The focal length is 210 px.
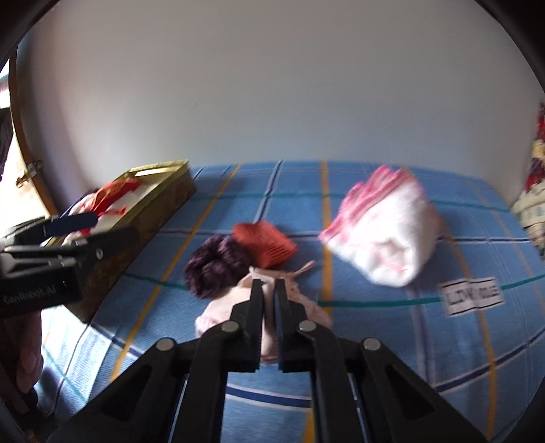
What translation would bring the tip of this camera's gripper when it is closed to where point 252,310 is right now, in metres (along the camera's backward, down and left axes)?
(0.039, -0.001, 0.007)

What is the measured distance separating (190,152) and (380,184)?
1.200 feet

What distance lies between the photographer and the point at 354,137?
1.025 ft

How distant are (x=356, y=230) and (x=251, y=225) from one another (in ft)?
0.355

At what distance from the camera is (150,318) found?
156 mm

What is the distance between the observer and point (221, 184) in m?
0.332

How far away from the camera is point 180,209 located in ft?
0.963

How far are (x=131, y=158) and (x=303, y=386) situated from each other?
56.4 centimetres

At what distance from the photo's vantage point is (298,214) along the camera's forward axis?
24.3cm

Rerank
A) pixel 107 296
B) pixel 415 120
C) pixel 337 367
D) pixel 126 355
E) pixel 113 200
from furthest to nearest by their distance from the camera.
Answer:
pixel 415 120 → pixel 113 200 → pixel 107 296 → pixel 126 355 → pixel 337 367

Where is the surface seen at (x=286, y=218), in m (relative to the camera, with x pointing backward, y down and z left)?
(-0.240, -0.016, -0.023)

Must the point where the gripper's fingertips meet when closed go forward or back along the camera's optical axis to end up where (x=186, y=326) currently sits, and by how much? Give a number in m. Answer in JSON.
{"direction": "forward", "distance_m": 0.020}

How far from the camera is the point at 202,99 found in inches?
12.44

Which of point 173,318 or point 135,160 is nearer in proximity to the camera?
point 173,318

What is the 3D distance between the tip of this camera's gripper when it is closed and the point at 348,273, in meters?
0.080

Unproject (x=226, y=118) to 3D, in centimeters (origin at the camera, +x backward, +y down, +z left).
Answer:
(-33.6, -21.0, 7.3)

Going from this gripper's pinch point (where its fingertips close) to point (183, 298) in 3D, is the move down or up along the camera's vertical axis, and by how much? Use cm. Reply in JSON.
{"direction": "down", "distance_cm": 2.3}

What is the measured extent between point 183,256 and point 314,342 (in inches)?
7.22

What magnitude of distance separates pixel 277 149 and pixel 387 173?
222 millimetres

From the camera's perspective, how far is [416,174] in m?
0.289

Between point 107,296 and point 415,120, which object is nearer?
point 107,296

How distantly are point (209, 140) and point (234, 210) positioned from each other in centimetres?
19.6

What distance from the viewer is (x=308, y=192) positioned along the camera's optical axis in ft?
0.904

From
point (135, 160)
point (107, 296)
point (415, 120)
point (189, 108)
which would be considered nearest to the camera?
point (107, 296)

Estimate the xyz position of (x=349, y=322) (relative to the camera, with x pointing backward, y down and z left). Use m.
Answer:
(-0.135, 0.066, -0.062)

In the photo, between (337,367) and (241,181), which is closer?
(337,367)

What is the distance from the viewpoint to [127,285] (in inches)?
7.44
